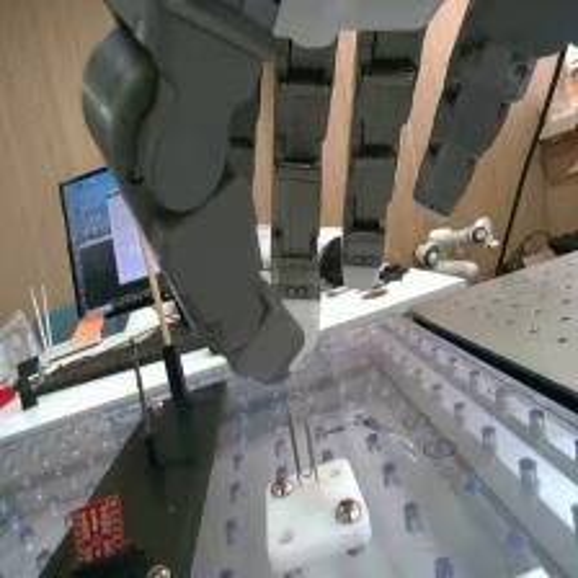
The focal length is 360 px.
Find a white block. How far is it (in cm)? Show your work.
Pixel: (316, 522)
Endpoints: (267, 531), (362, 498)
Apparent size = √((362 - 267)² + (531 - 498)²) = 101 px
Actual size ≈ 3.9 cm
Depth = focal length · actual size / apparent size = 360 · 3.9 / 101 = 13.9 cm
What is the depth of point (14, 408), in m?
0.777
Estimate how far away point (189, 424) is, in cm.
24.9
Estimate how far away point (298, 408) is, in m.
0.245
